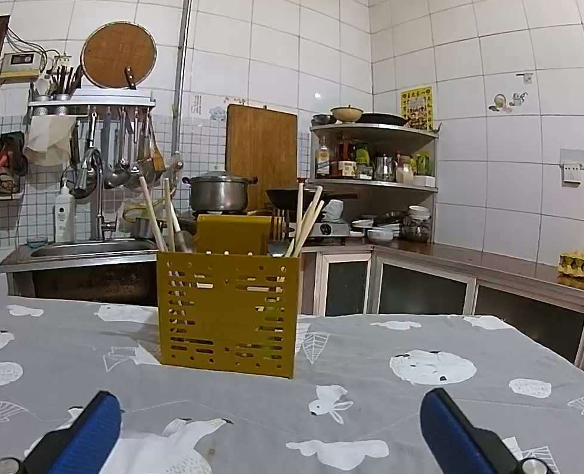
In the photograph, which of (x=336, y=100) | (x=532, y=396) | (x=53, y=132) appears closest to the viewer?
(x=532, y=396)

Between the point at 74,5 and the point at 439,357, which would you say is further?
the point at 74,5

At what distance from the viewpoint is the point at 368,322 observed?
53.9 centimetres

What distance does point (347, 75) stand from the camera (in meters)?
2.284

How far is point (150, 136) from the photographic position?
158.1 centimetres

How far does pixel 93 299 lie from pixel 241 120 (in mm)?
1196

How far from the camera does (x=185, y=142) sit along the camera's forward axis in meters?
1.725

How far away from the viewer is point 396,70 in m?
2.223

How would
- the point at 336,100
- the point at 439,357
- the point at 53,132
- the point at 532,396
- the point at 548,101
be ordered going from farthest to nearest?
the point at 336,100 → the point at 548,101 → the point at 53,132 → the point at 439,357 → the point at 532,396

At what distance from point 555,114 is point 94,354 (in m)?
1.993

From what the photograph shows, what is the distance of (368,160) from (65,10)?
1.861m

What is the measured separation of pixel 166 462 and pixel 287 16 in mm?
2347

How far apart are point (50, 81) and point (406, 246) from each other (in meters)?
1.838

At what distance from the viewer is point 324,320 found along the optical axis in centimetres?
54.2

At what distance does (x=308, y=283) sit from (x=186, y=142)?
91.2 centimetres

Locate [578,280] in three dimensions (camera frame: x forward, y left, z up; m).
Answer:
(1.083, -1.109, -0.119)

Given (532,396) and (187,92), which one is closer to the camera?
(532,396)

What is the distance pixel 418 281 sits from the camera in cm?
148.9

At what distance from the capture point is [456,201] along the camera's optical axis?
1919mm

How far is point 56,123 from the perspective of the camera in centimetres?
124.6

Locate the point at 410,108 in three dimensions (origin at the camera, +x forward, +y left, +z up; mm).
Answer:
(2156, -757, 829)

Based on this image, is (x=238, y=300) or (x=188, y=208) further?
(x=188, y=208)

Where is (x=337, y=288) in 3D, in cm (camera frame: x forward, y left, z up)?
(160.4, -20.1, -22.7)
